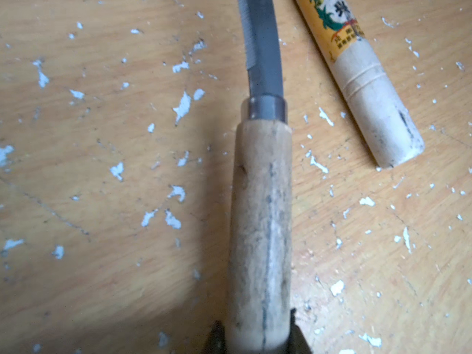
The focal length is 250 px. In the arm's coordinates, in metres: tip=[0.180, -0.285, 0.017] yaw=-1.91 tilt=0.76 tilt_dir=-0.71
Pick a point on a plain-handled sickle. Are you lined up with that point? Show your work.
Plain-handled sickle: at (261, 210)
Where the gripper would land if lowered vertically: (251, 336)
Gap right in the image ≈ -0.005 m (measured in the arm's xy plane; from this camera angle, the point appears right of the landing spot)
Gap up in the image ≈ 0.043 m
Image right, in the arm's axes = (cos(yaw), sin(yaw)) = (cos(-1.91), sin(-1.91)) = (-0.333, -0.943)
Image up, in the arm's axes = (-sin(yaw), cos(yaw)) = (0.943, -0.333)
Move = gap right × image right + gap up × image up = -0.005 × (-0.333, -0.943) + 0.043 × (0.943, -0.333) = (0.042, -0.010) m
New position = tip + move = (0.180, -0.285) + (0.042, -0.010) = (0.222, -0.295) m
Length of the move = √(0.042² + (-0.010)²) = 0.043 m
Lined up (within 0.02 m)? 0.043 ≥ 0.02, so no
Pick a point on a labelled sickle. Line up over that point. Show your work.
Labelled sickle: at (366, 84)
Where the gripper would land if lowered vertically: (251, 336)
Gap right in the image ≈ 0.062 m
Gap up in the image ≈ 0.113 m
Image right, in the arm's axes = (cos(yaw), sin(yaw)) = (cos(-1.91), sin(-1.91)) = (-0.333, -0.943)
Image up, in the arm's axes = (-sin(yaw), cos(yaw)) = (0.943, -0.333)
Move = gap right × image right + gap up × image up = 0.062 × (-0.333, -0.943) + 0.113 × (0.943, -0.333) = (0.086, -0.096) m
New position = tip + move = (0.180, -0.285) + (0.086, -0.096) = (0.266, -0.381) m
Length of the move = √(0.086² + (-0.096)²) = 0.129 m
Lined up before moving (within 0.02 m)? 0.129 ≥ 0.02, so no
